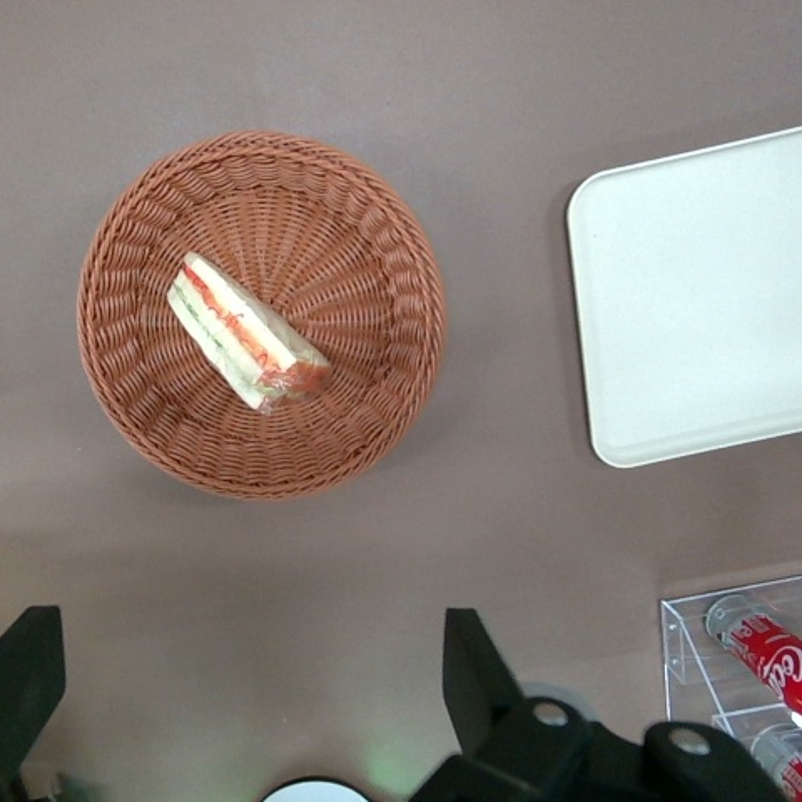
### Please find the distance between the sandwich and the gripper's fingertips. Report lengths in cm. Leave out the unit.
32.6

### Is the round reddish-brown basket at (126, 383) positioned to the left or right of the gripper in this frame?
left

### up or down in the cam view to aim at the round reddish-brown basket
up

